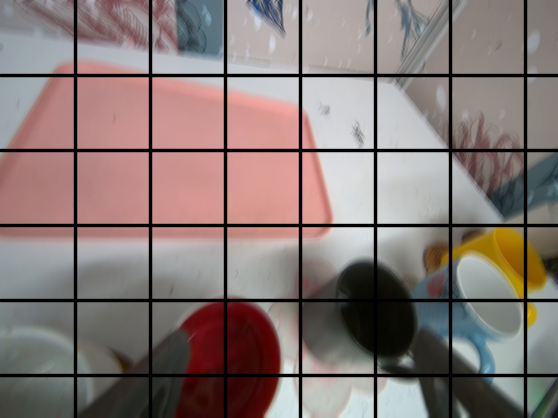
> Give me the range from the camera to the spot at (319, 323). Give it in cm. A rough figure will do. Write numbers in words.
Twenty-three centimetres.
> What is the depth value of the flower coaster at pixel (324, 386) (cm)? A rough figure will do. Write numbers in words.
Twenty-five centimetres.
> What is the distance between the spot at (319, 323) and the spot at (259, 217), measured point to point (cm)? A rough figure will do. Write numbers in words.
Fifteen centimetres.
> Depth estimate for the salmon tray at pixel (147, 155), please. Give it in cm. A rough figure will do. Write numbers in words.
Thirty-three centimetres.
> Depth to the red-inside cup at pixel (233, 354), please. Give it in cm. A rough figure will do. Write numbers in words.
Twenty-three centimetres.
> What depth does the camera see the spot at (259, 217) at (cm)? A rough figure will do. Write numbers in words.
Thirty-three centimetres.
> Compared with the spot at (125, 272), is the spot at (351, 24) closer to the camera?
No.
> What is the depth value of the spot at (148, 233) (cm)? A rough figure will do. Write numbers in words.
Twenty-eight centimetres.
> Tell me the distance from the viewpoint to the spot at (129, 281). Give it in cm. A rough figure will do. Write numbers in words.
Twenty-six centimetres.
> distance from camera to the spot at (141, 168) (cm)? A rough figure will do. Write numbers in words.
Thirty-two centimetres.
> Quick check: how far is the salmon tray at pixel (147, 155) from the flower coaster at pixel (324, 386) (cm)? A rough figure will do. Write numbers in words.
Thirty-four centimetres.
